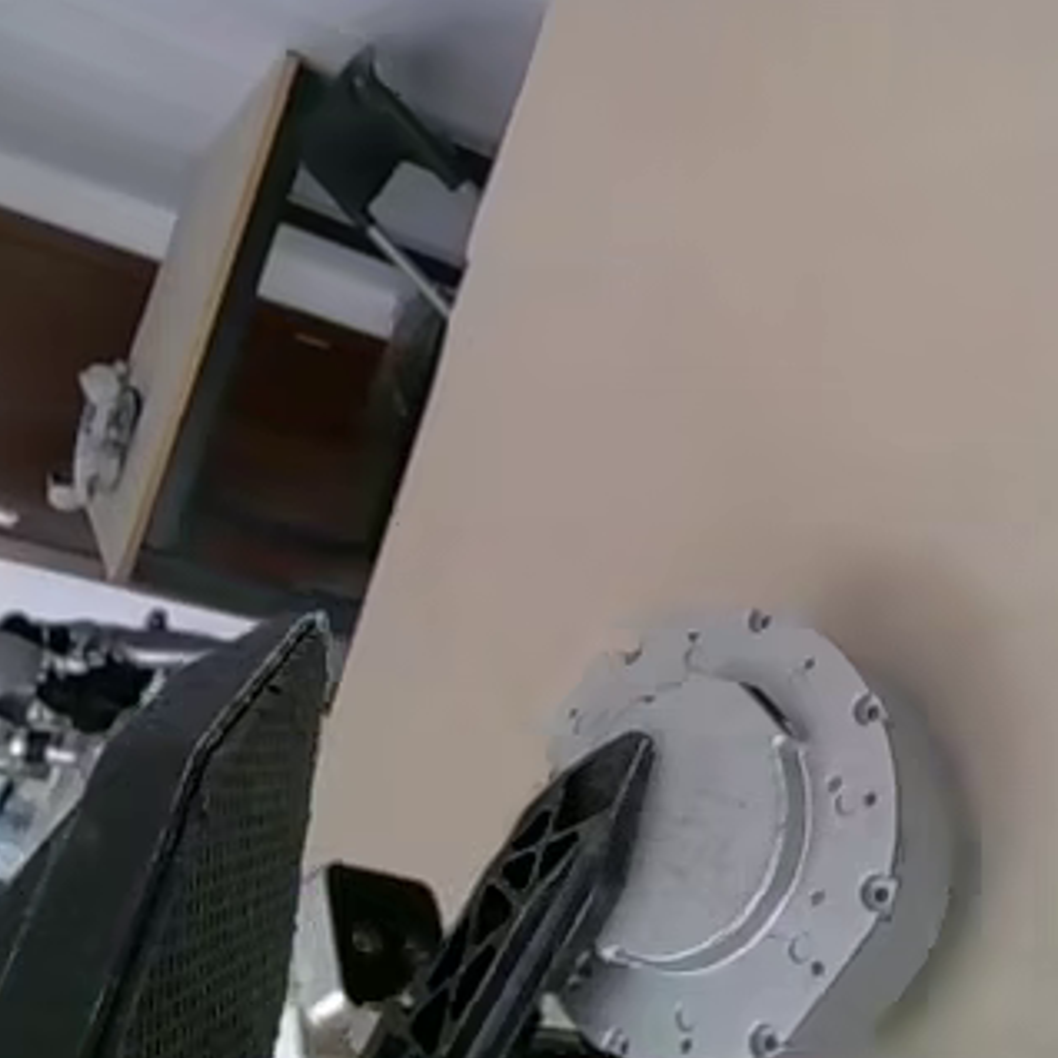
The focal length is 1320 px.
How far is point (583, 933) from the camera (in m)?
0.25
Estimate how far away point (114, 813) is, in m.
0.07
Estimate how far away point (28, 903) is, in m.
0.07
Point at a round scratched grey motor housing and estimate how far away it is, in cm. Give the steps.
Position in the image: (783, 903)
Edge pixels: (634, 848), (950, 835)
Apparent size = √((950 − 634)² + (848 − 835)²) = 316 px
Actual size ≈ 6.0 cm
Depth = focal length × actual size / apparent size = 1320 × 6.0 / 316 = 25.1 cm
